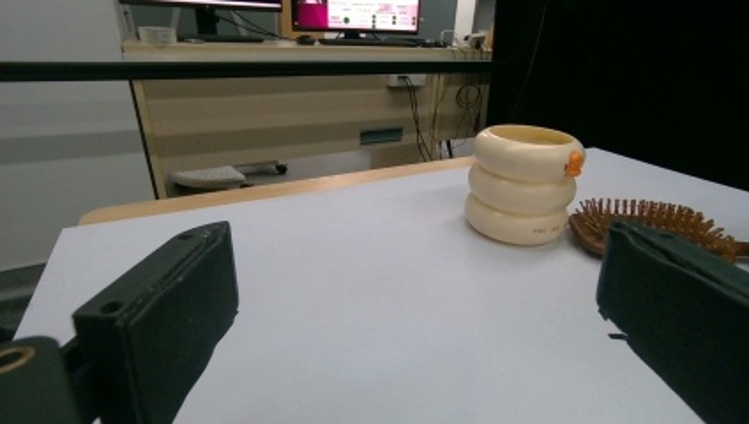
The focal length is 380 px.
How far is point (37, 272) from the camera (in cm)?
127.3
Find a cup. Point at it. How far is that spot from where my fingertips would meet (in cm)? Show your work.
Where the fingertips would meet: at (407, 237), depth ≈ 11.4 cm
Cup: at (525, 182), depth ≈ 34.2 cm
Forward = object depth − fingertip depth = 34.2 − 11.4 = 22.8 cm
Right of the fingertips ≈ 12.5 cm
Down from the fingertips ≈ -3.4 cm
Total distance = √(forward² + right² + down²) = √(22.8² + 12.5² + (-3.4)²) = 26.2 cm
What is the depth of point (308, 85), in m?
1.463
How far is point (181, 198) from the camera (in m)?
0.485
